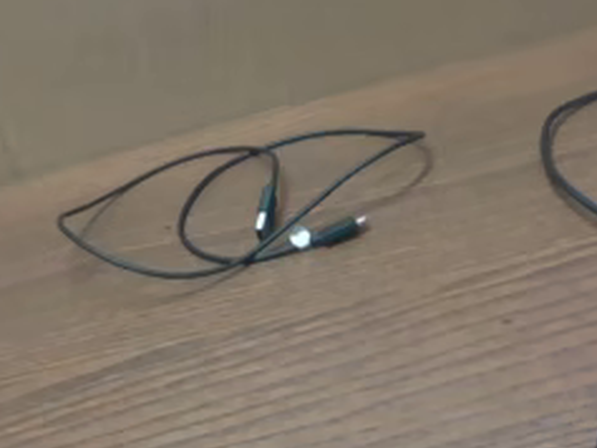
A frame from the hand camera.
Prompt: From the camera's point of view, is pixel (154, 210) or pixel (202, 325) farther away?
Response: Pixel (154, 210).

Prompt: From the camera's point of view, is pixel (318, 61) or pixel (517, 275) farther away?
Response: Pixel (318, 61).

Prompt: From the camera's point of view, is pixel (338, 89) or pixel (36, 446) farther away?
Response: Pixel (338, 89).

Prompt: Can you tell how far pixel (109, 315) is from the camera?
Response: About 448mm.

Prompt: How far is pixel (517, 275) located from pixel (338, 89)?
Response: About 272mm.

